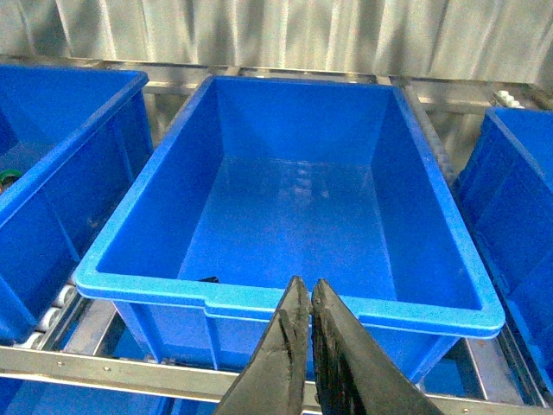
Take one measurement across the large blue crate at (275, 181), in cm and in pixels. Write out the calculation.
True span ~ 35.7 cm
Opposite edges: (112, 215), (469, 237)
Span in the image = sqrt((469 - 112)**2 + (237 - 215)**2) = 358 px
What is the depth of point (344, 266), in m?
0.524
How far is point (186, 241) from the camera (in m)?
0.536
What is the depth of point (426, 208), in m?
0.413
